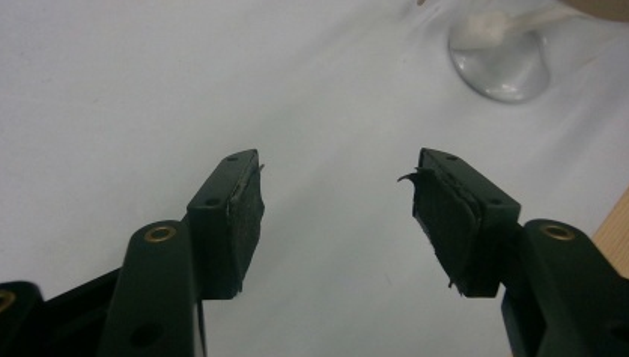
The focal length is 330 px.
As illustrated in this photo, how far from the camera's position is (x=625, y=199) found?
0.22m

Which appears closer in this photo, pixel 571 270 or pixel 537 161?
pixel 571 270

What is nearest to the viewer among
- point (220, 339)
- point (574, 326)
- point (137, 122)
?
point (574, 326)

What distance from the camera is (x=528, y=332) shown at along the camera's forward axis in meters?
0.07

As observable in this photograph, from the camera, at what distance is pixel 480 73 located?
230 millimetres

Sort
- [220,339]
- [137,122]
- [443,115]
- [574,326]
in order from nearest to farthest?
[574,326] < [220,339] < [137,122] < [443,115]

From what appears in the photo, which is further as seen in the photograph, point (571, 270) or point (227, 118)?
point (227, 118)

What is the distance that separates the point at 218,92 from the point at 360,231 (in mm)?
122

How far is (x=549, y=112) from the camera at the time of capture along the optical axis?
0.23 metres

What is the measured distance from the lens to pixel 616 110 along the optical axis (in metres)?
0.23

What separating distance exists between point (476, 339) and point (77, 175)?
0.24 m

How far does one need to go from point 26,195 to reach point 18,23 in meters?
0.12

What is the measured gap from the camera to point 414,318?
17.7 centimetres

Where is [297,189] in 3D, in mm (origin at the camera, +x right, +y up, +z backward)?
(-10, -6, -192)

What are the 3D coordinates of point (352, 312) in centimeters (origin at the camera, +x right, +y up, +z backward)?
(2.1, -7.2, -17.5)

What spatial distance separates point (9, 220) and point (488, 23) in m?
0.33

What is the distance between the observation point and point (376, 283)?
180 mm

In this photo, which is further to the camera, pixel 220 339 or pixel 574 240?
pixel 220 339

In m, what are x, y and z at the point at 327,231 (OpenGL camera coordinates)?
(0.007, -0.030, -0.187)

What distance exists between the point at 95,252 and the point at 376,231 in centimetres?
15.3

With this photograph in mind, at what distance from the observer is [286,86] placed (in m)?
0.21

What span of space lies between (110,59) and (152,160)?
76 mm

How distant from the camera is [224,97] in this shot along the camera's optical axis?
0.675 ft
